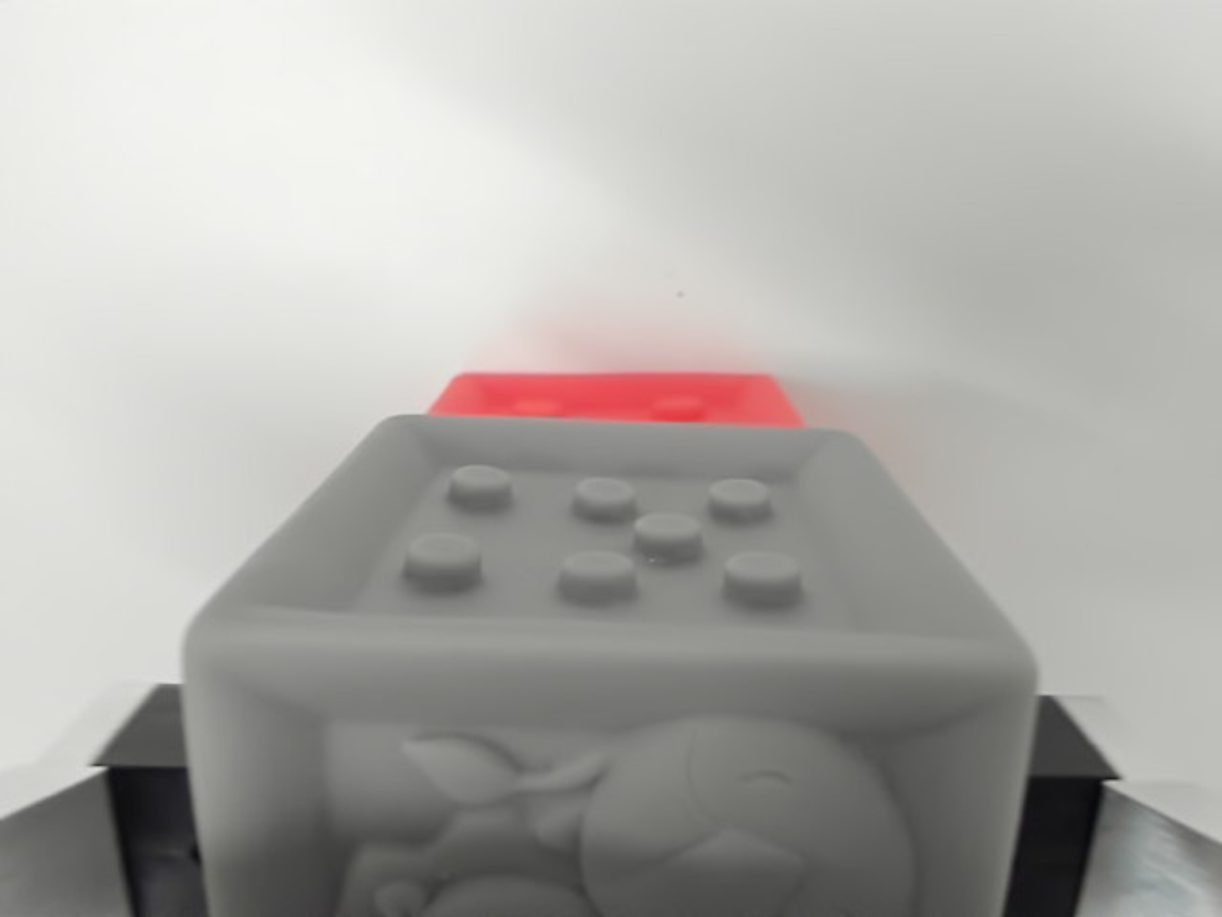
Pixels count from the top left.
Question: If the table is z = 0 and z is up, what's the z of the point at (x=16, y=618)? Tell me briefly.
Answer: It's 0.0 cm up.

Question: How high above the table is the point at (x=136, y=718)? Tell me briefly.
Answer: It's 7.6 cm up.

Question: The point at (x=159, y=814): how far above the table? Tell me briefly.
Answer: Its height is 8.5 cm.

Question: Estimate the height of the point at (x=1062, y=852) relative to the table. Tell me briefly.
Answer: Its height is 8.5 cm.

